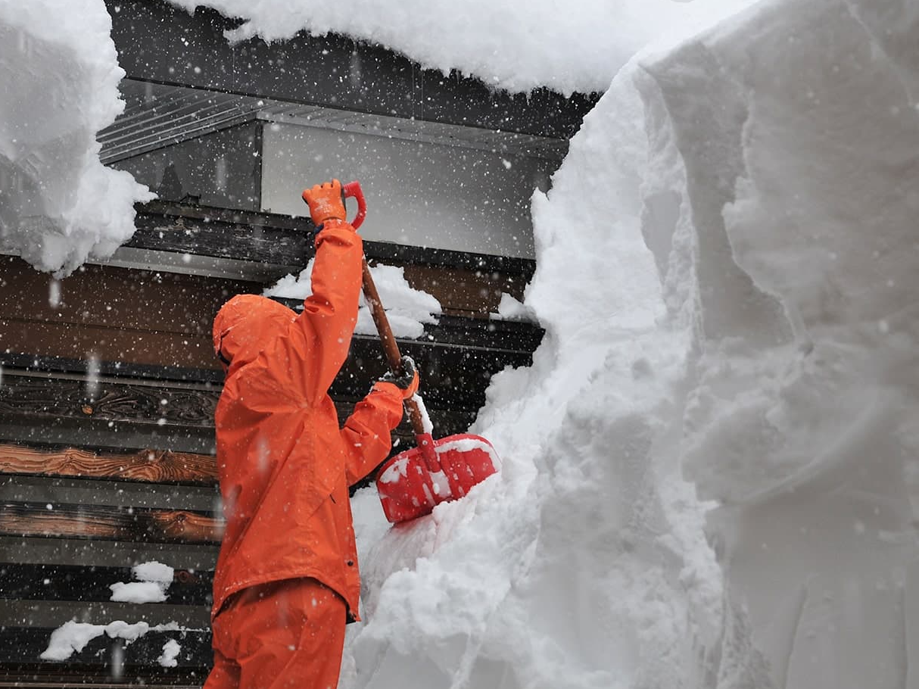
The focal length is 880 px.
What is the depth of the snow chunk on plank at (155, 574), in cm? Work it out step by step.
Edges: (133, 567), (174, 576)
Physical span ≈ 19.2 cm
Span in pixels = √((174 − 133)² + (576 − 567)²) = 42 px
Depth = focal length × physical span / span in pixels = 880 × 19.2 / 42 = 402.3 cm
